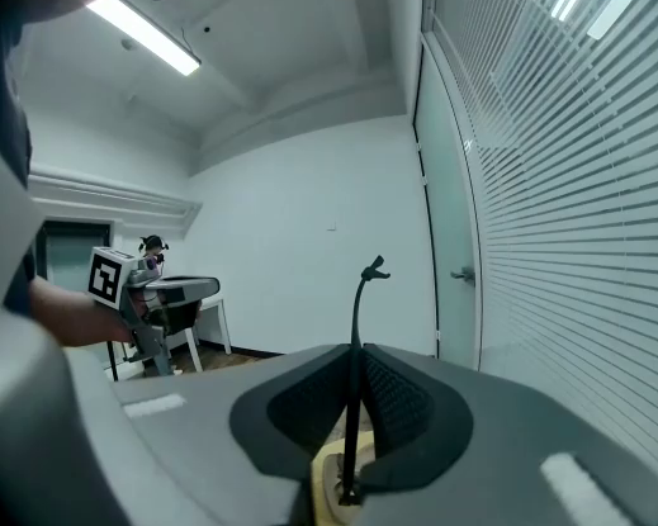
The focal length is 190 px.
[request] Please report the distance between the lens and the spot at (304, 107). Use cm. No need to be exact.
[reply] 187
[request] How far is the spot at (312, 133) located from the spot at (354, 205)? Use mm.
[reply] 945
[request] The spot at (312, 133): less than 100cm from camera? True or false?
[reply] False.
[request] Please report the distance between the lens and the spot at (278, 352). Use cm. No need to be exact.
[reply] 214
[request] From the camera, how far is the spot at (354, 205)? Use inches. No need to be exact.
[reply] 67
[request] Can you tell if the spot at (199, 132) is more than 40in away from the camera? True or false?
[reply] True.
